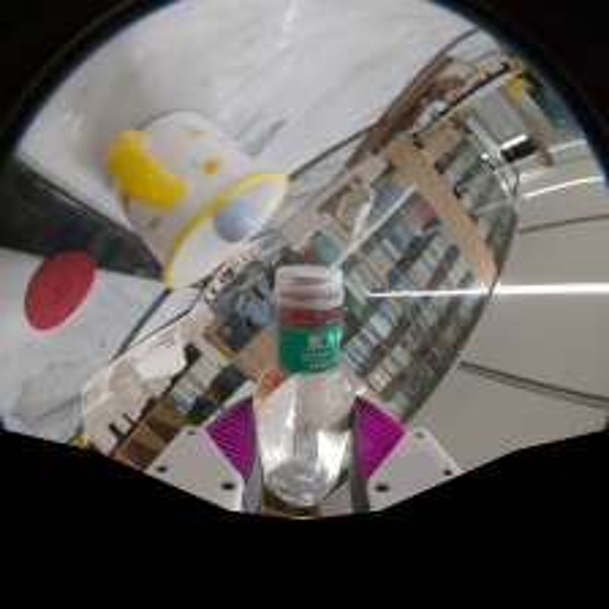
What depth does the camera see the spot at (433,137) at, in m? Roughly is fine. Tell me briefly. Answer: Looks like 2.7 metres.
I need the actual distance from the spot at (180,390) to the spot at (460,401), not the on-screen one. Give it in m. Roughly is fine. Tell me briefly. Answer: Straight line: 3.3 metres.
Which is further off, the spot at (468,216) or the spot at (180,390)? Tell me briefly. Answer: Probably the spot at (468,216).
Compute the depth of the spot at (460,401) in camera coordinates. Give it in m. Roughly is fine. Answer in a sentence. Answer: I'd estimate 2.3 metres.
